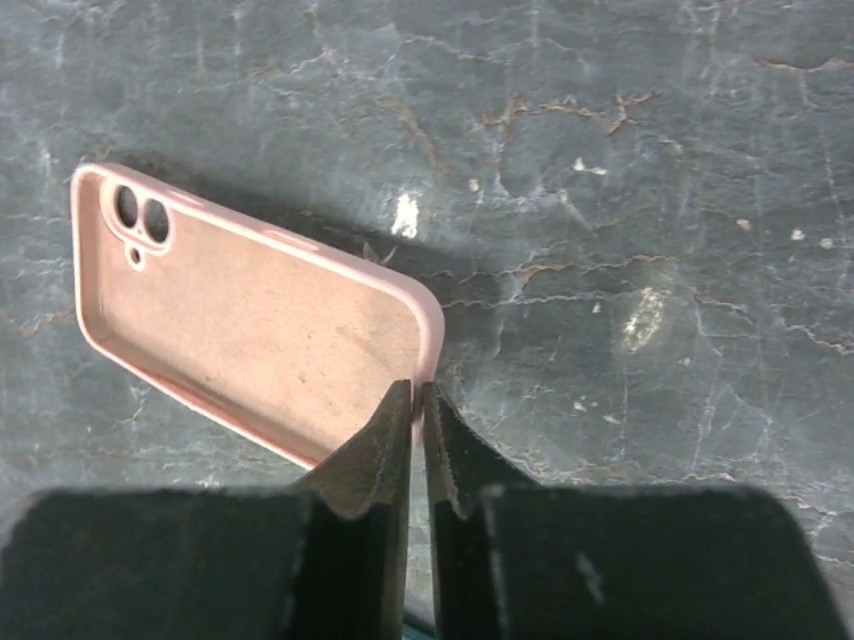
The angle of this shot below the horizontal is 68 deg.
